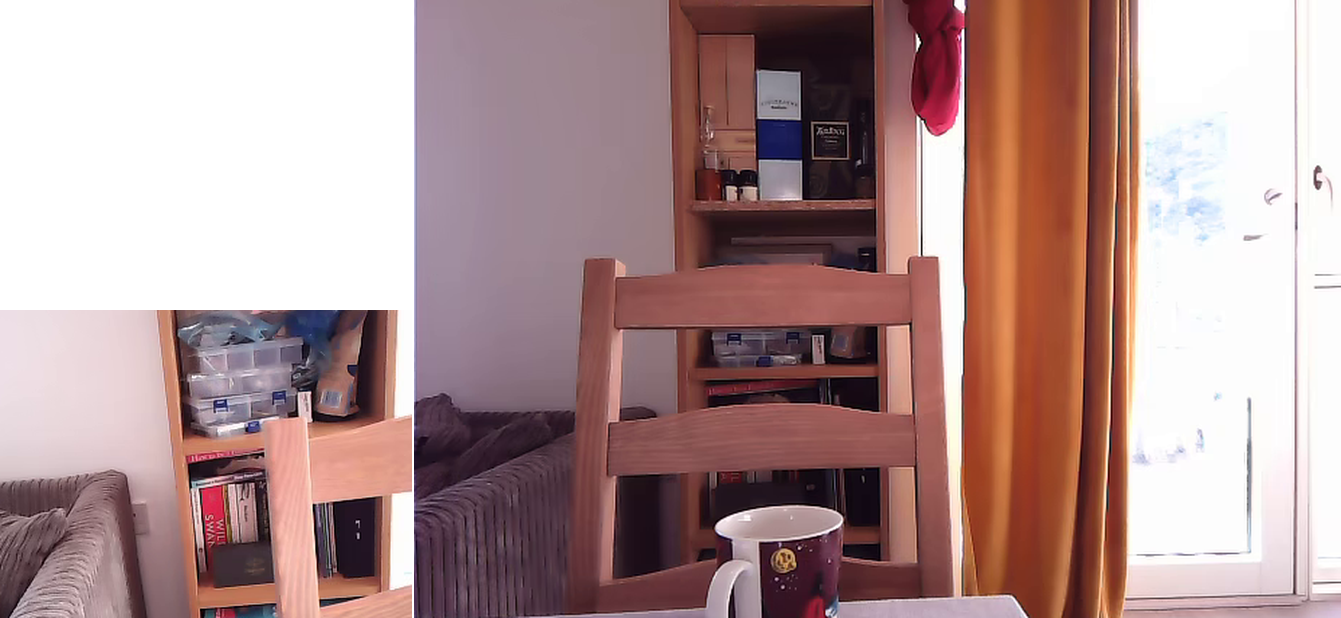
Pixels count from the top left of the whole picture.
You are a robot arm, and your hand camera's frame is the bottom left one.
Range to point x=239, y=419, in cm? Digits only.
122.0
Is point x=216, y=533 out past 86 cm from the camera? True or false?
true
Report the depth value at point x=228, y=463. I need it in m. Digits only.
1.324
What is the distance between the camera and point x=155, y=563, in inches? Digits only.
58.6
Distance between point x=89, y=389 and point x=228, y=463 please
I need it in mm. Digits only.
356
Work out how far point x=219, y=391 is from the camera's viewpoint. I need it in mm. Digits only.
1205
